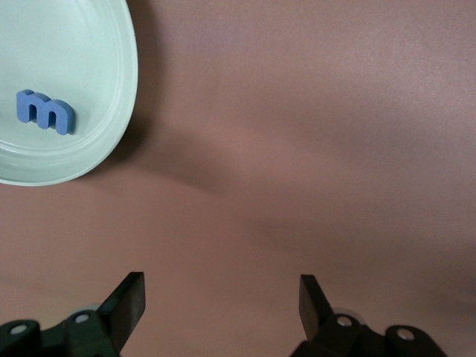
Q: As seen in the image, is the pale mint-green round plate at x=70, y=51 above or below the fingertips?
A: above
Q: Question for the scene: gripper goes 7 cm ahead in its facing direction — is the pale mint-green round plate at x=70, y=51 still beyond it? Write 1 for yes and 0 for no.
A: 0
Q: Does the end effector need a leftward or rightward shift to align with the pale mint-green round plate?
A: left
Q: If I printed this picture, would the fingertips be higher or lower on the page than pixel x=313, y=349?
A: higher
